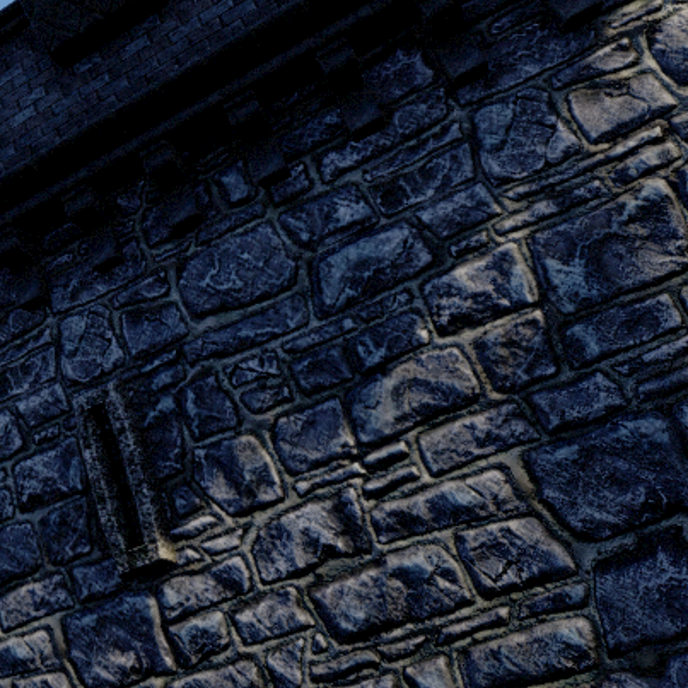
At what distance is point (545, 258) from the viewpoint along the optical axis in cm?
491

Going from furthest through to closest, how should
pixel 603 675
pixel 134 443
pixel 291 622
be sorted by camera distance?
pixel 134 443 → pixel 291 622 → pixel 603 675

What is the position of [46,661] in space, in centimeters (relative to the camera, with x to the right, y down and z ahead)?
(-299, 318, 519)

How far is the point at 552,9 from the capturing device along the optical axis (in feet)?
16.6

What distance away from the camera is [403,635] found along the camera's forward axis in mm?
4724

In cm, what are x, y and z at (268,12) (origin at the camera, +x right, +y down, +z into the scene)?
(-74, -320, 511)

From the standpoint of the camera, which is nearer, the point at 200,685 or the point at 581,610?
the point at 581,610

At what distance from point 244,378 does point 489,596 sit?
9.02 feet

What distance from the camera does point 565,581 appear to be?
4596 millimetres

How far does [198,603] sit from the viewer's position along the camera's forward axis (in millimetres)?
5024

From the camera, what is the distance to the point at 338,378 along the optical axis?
5.07m

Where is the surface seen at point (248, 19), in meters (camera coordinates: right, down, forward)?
(-0.95, -3.17, 5.15)

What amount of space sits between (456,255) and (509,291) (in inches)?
21.3

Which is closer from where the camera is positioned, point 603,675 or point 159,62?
point 603,675

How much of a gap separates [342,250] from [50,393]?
3.49 meters

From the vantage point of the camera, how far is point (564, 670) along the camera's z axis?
453cm

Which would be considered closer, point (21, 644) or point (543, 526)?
point (543, 526)

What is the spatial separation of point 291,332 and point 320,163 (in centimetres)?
170

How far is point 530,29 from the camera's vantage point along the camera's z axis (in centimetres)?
518

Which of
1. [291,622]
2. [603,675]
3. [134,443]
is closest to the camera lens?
[603,675]

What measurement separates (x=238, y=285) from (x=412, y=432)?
2.16 metres

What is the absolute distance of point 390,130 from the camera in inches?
208

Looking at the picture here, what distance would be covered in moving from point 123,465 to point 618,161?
5.24 meters
